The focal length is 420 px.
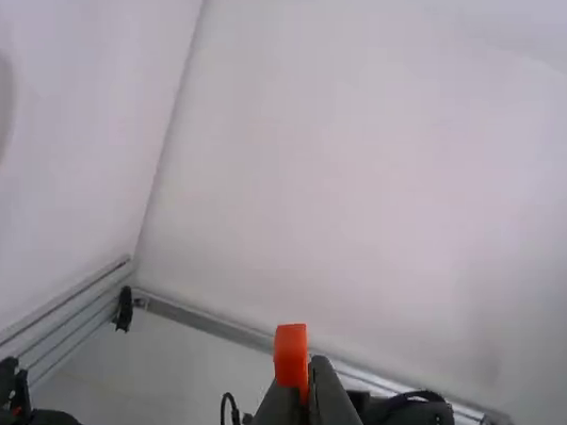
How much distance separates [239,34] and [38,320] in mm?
666

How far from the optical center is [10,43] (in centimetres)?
44.6

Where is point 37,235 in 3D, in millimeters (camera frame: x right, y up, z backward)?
(-349, -34, -604)

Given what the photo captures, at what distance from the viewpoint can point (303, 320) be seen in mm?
1009

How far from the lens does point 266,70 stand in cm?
91.1

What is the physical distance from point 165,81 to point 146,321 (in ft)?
1.790

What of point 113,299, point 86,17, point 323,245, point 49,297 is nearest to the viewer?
point 86,17

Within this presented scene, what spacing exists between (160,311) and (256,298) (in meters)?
0.226

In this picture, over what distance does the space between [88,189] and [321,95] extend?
19.72 inches

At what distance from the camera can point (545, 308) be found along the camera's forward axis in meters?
0.937

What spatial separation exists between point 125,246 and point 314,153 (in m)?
0.474

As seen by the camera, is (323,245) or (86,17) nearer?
(86,17)

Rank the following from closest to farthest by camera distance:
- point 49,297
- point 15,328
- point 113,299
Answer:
point 15,328 → point 49,297 → point 113,299

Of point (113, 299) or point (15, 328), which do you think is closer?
point (15, 328)

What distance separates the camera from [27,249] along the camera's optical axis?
1.942 feet

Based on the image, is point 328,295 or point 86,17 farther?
point 328,295

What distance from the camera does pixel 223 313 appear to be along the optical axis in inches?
40.25

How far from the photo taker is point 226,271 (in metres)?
1.003

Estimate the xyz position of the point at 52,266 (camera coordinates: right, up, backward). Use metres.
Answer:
(-0.366, -0.087, -0.671)

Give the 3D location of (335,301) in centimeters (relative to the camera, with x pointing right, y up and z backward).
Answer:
(12.5, -21.6, -99.2)

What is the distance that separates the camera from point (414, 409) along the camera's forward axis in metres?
0.273

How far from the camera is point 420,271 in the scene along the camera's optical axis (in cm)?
95.6

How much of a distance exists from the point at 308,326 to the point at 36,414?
2.087ft
